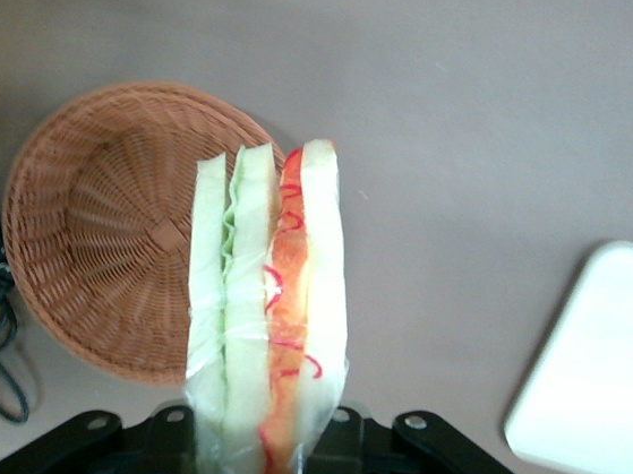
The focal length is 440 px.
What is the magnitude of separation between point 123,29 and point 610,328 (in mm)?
584

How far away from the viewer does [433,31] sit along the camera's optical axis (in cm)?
41.1

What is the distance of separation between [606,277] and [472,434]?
9.07 inches

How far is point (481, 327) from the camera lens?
19.04 inches

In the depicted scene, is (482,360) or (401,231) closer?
(401,231)

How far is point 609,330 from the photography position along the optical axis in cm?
48.1

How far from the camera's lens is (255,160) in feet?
0.55

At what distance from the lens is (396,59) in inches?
16.39

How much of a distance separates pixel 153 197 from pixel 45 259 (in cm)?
12.4

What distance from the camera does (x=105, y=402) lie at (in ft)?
1.66

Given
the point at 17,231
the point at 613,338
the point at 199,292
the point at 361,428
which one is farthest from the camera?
the point at 613,338

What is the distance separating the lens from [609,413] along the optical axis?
50.7cm

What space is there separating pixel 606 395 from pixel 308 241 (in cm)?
51.8

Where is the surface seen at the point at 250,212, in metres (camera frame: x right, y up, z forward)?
(-0.023, 0.009, 0.151)

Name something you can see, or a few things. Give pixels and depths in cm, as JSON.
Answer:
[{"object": "cream tray", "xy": [607, 378], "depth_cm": 49.5}, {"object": "sandwich", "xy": [266, 287], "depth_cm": 13.2}, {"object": "reddish-brown basket", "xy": [109, 242], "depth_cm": 44.1}]

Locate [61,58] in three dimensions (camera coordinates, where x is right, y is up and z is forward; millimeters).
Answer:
(-246, 173, 414)

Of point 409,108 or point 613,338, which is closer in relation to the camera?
point 409,108

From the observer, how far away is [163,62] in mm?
415
